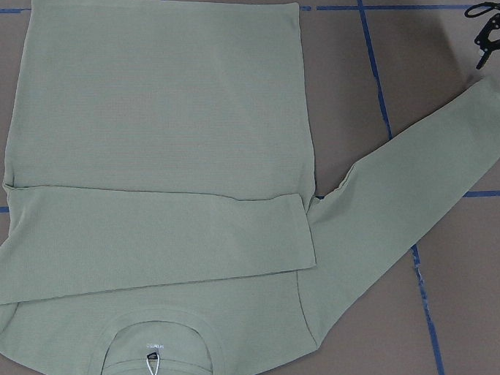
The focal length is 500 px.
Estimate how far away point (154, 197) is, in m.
0.83
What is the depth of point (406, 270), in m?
0.81
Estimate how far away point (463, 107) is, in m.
0.93
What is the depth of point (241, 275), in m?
0.79
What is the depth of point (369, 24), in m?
1.01
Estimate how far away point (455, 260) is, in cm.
81.4
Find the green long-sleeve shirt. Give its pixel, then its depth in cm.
(169, 233), 80.8 cm
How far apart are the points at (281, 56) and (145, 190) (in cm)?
36.7
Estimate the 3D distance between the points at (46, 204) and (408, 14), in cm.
78.6
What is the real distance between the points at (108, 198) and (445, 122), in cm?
61.6
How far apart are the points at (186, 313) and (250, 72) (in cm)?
44.3
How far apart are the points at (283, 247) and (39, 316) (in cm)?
38.8
